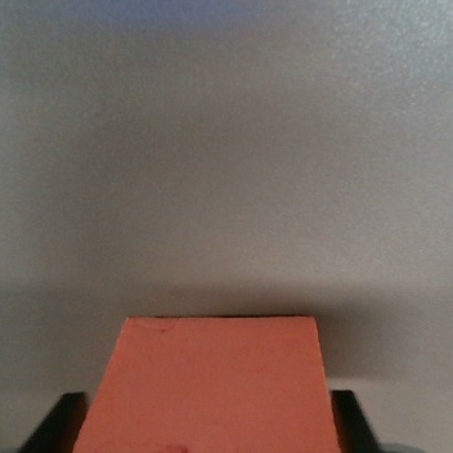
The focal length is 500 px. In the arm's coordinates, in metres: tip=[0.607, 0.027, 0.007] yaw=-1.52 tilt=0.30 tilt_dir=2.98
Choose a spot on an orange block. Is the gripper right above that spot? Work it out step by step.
Orange block: pixel (207, 404)
Spot straight below the gripper: (214, 377)
Offset right in the picture ≈ 0.003 m
Offset up in the picture ≈ 0.024 m (measured parallel to the ground, though from here the point appears below the landing spot)
Picture right, in the arm's axes = (cos(yaw), sin(yaw)) = (cos(-1.52), sin(-1.52)) = (0.051, -0.999)
Picture up, in the arm's axes = (-sin(yaw), cos(yaw)) = (0.999, 0.051)
Move = offset right * picture right + offset up * picture up = 0.003 * (0.051, -0.999) + 0.024 * (0.999, 0.051) = (0.024, -0.002) m
Goal = tip + move = (0.607, 0.027) + (0.024, -0.002) = (0.631, 0.025) m
Length of the move = sqrt(0.024^2 + (-0.002)^2) = 0.024 m
Lined up (within 0.02 m)? 0.024 >= 0.02, so no
